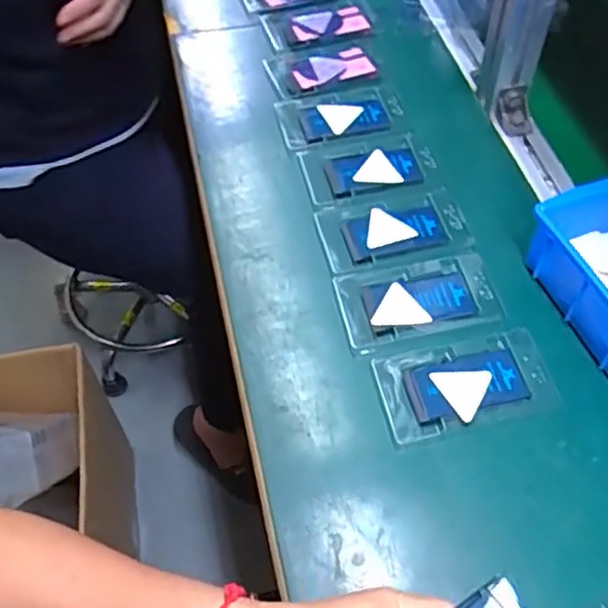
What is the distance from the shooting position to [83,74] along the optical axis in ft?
2.678

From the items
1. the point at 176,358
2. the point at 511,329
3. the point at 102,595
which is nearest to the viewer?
the point at 102,595

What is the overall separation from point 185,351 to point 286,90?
0.798m

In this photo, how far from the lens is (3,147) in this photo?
0.817m

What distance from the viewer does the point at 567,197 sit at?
50.3 centimetres

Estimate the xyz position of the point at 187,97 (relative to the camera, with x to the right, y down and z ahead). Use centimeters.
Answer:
(-11.9, -21.2, 69.5)

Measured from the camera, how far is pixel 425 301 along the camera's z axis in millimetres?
527

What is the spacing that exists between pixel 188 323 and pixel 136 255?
17.93 inches

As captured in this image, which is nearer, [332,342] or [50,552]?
[50,552]

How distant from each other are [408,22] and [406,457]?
1.675 feet

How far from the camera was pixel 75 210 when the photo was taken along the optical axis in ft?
2.926

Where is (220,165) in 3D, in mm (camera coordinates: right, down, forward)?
(-78, -131, 637)

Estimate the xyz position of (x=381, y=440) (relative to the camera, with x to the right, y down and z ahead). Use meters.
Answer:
(0.056, 0.097, 0.466)

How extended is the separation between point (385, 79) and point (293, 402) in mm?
372

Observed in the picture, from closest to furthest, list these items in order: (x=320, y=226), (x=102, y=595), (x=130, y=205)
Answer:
(x=102, y=595), (x=320, y=226), (x=130, y=205)

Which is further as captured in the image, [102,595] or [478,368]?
[478,368]

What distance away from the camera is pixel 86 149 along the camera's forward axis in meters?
0.836

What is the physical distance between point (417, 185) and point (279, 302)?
0.570 feet

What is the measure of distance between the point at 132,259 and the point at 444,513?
25.14 inches

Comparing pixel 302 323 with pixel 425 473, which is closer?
pixel 425 473

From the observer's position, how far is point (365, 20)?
735mm

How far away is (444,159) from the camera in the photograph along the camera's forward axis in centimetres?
61.8

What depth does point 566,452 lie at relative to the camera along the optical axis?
44.7 centimetres
